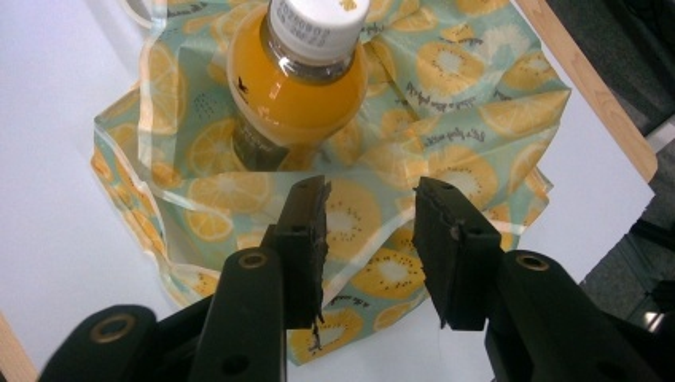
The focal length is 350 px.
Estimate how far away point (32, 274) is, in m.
0.205
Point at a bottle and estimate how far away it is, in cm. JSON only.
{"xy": [296, 56], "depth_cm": 11.7}
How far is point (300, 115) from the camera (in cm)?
13.5
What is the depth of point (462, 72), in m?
0.233
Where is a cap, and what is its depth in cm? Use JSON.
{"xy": [317, 26], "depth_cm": 10.2}
